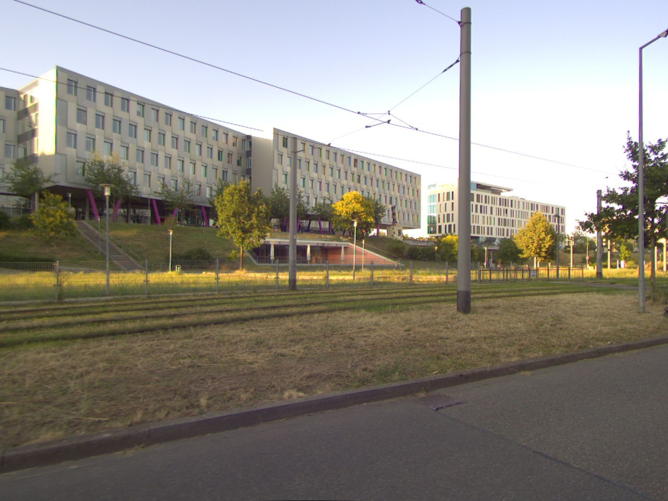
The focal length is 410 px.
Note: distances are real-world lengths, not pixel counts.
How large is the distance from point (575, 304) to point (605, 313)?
1.00 metres

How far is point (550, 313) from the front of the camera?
9930mm

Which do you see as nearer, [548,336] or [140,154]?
[548,336]

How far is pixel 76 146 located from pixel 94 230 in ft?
51.8

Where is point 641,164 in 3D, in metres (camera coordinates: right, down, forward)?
(9.54, -2.58, 13.32)

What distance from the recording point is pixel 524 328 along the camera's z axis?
8.27 meters

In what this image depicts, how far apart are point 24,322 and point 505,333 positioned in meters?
9.08

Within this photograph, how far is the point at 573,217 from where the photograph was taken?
15425 millimetres

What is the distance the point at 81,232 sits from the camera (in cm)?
4957

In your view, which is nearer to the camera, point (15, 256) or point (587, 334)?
point (587, 334)

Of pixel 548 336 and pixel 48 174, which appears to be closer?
pixel 548 336

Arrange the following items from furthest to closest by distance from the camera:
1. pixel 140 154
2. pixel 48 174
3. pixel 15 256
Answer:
pixel 140 154 → pixel 48 174 → pixel 15 256

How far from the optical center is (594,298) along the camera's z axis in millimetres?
13768

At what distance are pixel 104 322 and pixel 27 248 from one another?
44992mm

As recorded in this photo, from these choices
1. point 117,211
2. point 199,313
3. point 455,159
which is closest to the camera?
point 199,313

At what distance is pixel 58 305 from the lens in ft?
33.6

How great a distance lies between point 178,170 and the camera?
73570 mm

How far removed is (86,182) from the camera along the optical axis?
5984 centimetres

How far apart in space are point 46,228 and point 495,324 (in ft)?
164

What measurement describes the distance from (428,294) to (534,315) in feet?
14.0

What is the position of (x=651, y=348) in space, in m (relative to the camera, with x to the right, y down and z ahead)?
(5.43, 1.62, 7.31)

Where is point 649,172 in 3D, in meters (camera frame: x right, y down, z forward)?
(9.64, -2.31, 13.16)

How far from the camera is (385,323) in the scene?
8.38m
